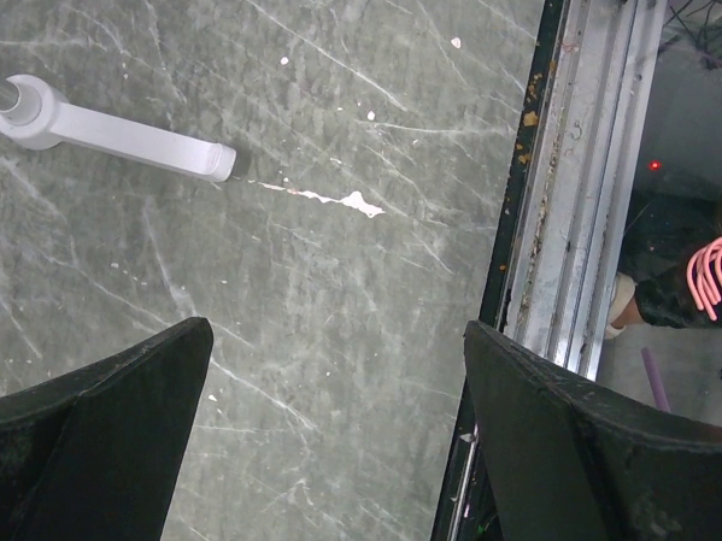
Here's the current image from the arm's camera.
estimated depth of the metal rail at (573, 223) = 43 cm
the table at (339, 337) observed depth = 41 cm
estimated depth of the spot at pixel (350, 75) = 43 cm
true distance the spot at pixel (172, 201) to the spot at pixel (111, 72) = 13 cm
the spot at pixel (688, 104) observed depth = 44 cm
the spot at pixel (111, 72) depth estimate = 43 cm
